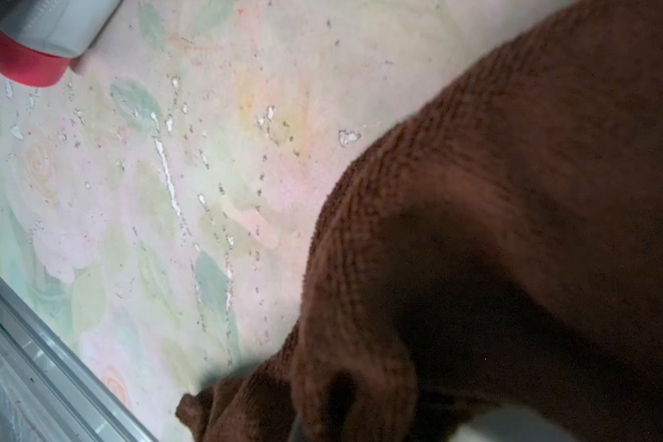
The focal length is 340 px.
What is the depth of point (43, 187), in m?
0.204
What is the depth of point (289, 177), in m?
0.115
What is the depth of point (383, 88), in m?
0.095
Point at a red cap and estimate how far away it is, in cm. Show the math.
Position in the image: (24, 64)
Edge pixels: (17, 82), (30, 48)
Apparent size = sqrt((30 - 17)^2 + (82 - 48)^2) = 36 px
True size: about 1.6 cm
Distance = focal length * true size / apparent size = 340 * 1.6 / 36 = 15.1 cm
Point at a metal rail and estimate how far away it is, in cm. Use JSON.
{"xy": [19, 363], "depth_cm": 27.9}
